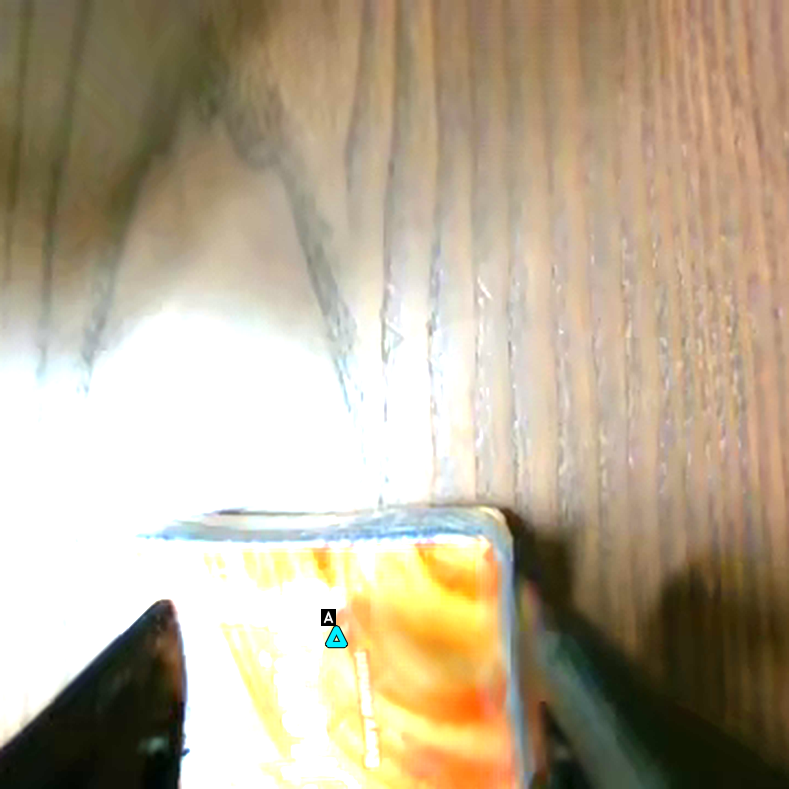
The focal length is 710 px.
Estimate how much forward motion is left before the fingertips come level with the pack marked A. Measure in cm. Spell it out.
two centimetres
